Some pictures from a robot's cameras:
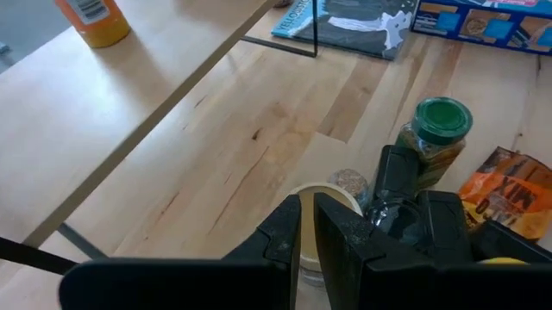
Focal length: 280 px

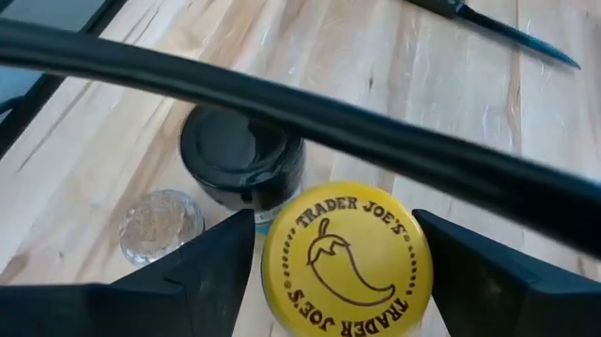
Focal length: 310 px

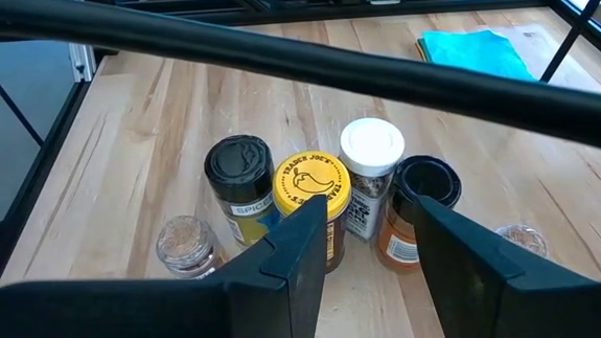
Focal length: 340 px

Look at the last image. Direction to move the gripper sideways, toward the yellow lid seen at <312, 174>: left.
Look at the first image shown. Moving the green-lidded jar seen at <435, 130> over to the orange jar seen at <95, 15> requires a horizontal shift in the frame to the left.
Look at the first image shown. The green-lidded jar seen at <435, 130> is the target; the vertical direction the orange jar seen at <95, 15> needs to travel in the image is down.
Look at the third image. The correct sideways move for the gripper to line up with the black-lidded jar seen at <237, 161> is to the left.
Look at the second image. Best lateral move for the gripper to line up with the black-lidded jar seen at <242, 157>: left.
